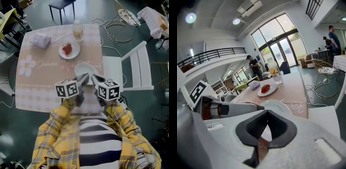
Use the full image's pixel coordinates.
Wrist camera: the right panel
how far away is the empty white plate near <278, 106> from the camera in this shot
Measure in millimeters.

About 173 millimeters

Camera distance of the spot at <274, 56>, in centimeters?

About 379.3 centimeters

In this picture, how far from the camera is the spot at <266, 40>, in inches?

About 131.0 inches

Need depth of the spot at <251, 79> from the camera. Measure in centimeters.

About 173.4 centimeters

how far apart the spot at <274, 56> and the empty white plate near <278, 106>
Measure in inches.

About 177.7 inches

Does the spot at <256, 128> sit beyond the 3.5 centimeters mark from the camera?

Yes

